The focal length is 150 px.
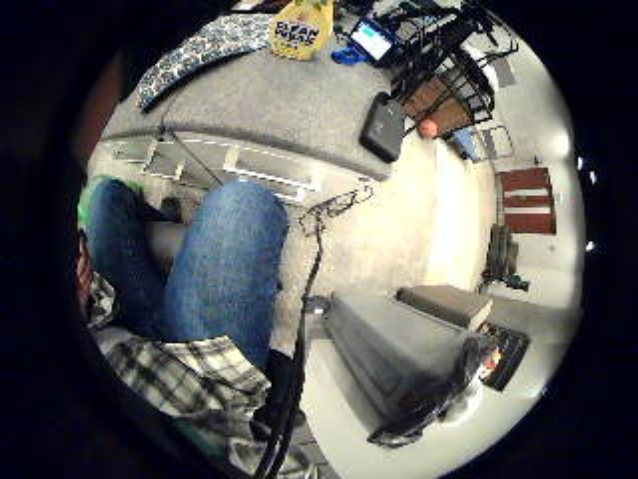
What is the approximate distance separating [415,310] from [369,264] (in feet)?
1.271

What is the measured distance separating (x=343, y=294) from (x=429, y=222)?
0.926 meters

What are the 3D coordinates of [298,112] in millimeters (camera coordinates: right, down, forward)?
(-36, -167, 176)

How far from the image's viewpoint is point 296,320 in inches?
29.51

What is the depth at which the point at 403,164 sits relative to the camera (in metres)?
1.043

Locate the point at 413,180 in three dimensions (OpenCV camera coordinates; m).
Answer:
(0.723, -0.404, 1.062)

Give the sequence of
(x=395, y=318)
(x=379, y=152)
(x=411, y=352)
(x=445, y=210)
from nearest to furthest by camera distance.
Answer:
(x=379, y=152)
(x=411, y=352)
(x=395, y=318)
(x=445, y=210)

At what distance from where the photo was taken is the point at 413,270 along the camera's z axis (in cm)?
101.8

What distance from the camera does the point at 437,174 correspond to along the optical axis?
1.177 meters

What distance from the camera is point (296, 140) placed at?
178 millimetres

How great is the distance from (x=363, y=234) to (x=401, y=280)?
46.6cm

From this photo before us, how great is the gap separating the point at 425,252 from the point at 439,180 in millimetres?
734

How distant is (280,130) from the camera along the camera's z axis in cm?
17.0

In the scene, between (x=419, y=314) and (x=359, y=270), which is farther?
(x=359, y=270)

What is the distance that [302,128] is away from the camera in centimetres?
18.0

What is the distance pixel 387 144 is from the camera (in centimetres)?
19.9

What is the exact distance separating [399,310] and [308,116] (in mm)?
888

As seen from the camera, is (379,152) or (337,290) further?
(337,290)

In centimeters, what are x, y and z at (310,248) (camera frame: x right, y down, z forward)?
(-7.3, 9.3, 78.9)

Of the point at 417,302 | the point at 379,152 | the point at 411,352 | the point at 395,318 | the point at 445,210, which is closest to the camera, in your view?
the point at 379,152

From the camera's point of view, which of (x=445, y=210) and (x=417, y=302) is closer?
(x=417, y=302)

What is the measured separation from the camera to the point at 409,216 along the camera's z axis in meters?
1.021

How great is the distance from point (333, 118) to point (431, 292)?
4.023 feet
